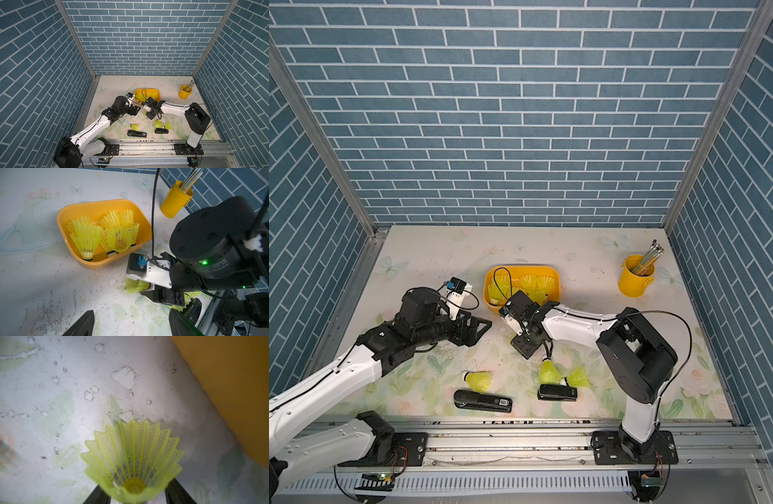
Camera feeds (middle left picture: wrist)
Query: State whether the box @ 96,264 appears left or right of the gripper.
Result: left
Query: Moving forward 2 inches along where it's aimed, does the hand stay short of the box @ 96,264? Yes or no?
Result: yes
